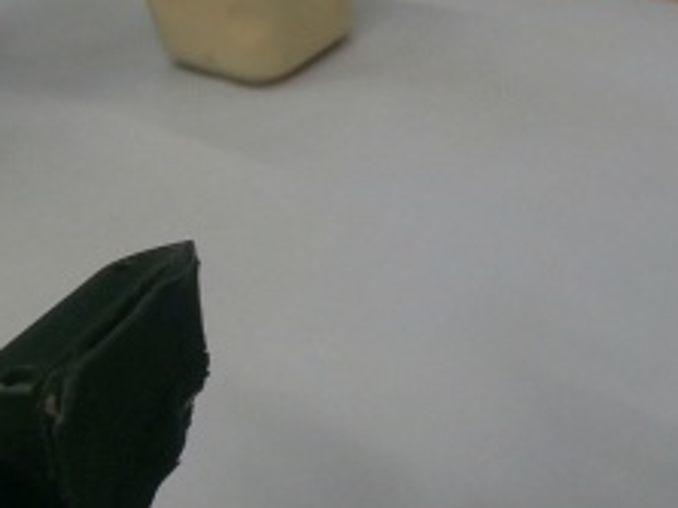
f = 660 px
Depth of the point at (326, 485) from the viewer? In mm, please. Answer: 168 millimeters
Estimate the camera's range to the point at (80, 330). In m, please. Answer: 0.072 meters
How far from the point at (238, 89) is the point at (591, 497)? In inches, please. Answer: 9.9 inches
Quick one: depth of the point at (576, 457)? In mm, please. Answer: 163 millimeters
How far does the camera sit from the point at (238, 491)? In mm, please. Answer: 171 millimeters
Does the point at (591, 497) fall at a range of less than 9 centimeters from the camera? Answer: No
